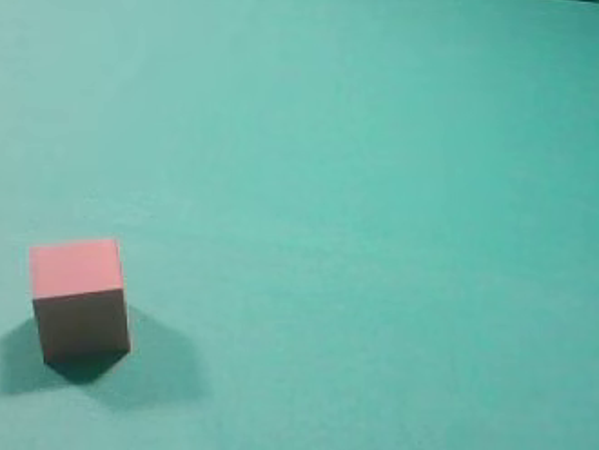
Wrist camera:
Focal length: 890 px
distance from camera to the cube block near x=82, y=303 (inches):
12.6
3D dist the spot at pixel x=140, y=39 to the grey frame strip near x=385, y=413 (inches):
grey frame strip not found
